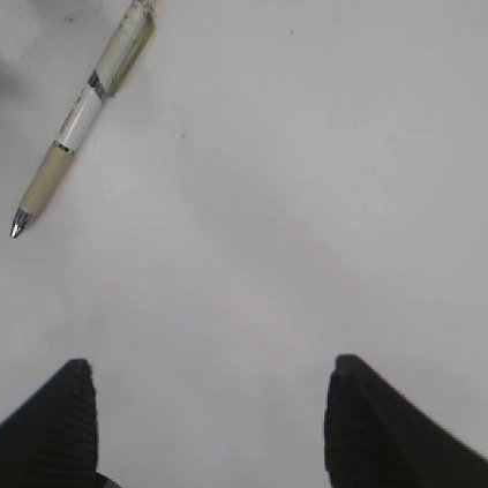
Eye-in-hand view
**How big is the sideways gap from the hand to the beige pen seen at (80, 121), and which way? Roughly is fine. Answer in a sentence.**
The lateral move that lines the hand up with the beige pen seen at (80, 121) is 0.06 m left.

**Does the robot need to move its hand up or down, as its camera sees things, to point at the beige pen seen at (80, 121)? Answer in a sentence.**
Aiming the end effector at the beige pen seen at (80, 121) requires, in the camera image, a move up.

**How far does the hand need to go straight ahead to be even with the beige pen seen at (80, 121)? Roughly is fine. Answer in a sentence.**
The forward offset of the beige pen seen at (80, 121) from the gripper's fingertips along the gripper's pointing direction is 0.19 m.

